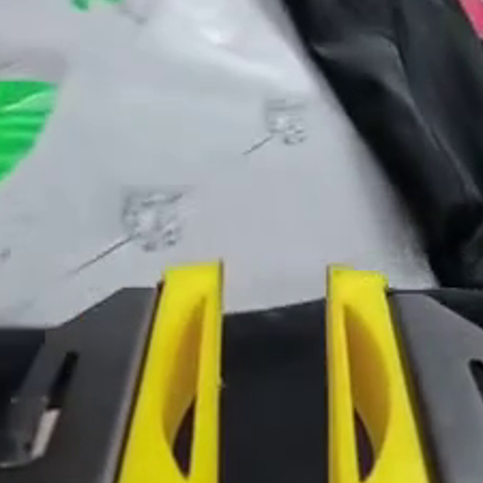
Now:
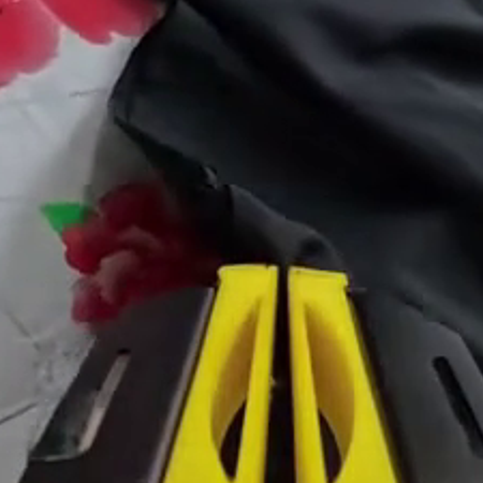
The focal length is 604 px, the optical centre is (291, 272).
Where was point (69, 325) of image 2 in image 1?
out of view
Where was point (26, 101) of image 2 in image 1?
out of view
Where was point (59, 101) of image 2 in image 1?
out of view
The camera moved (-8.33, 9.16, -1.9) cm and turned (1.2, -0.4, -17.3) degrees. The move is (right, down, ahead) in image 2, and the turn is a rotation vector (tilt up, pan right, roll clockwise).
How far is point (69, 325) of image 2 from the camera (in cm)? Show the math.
In image 1: out of view, so can't triangulate
Depth ≈ 24.1 cm
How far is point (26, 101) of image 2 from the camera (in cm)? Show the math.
In image 1: out of view, so can't triangulate
Depth ≈ 24.2 cm
